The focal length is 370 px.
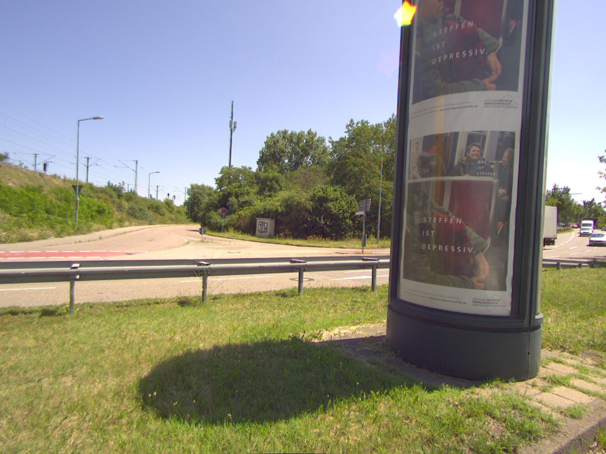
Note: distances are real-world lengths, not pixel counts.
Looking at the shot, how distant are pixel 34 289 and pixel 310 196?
104ft

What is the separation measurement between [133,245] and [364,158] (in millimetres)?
28574

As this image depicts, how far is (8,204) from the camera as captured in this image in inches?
966

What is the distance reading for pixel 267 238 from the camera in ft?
116

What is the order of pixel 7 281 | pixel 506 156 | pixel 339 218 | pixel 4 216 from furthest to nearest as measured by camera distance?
pixel 339 218 > pixel 4 216 > pixel 7 281 > pixel 506 156

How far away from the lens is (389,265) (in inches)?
159

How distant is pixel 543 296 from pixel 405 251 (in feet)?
20.9

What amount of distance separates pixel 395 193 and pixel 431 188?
507mm

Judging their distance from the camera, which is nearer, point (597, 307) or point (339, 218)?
point (597, 307)

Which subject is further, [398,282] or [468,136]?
[398,282]

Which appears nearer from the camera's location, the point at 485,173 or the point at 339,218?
the point at 485,173

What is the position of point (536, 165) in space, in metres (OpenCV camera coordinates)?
(2.17, -0.55, 3.51)

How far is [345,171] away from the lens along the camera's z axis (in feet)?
150

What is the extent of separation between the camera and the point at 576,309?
22.5ft

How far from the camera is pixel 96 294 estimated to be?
7.96 m

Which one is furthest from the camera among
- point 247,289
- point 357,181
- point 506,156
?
point 357,181

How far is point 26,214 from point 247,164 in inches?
1436

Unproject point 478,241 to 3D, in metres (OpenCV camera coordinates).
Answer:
(1.59, 0.13, 3.42)

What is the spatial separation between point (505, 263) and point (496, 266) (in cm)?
8

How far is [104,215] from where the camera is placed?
1688 inches

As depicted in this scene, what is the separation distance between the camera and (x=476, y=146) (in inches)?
134

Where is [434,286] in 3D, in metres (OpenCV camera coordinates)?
(1.24, 0.54, 3.57)

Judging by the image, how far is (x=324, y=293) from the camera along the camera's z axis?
7.39 m
